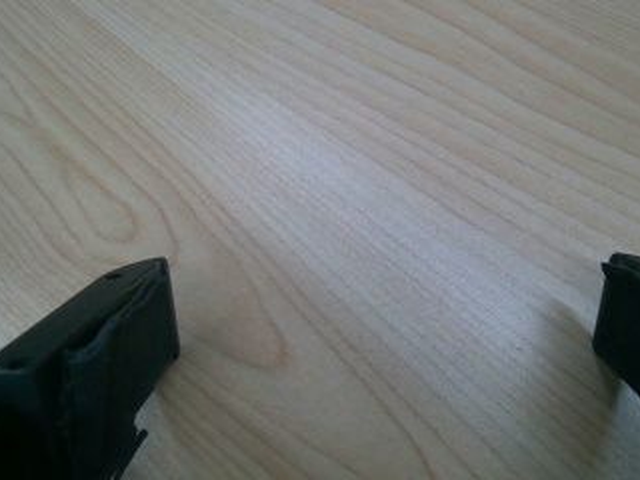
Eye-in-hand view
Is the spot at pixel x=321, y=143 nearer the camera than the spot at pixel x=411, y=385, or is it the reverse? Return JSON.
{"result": "spot at pixel x=411, y=385"}
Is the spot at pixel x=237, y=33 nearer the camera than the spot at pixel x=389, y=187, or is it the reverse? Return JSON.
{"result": "spot at pixel x=389, y=187"}
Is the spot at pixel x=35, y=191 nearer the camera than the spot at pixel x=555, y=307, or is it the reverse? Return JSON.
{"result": "spot at pixel x=555, y=307"}
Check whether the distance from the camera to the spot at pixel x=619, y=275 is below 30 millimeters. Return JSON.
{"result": false}
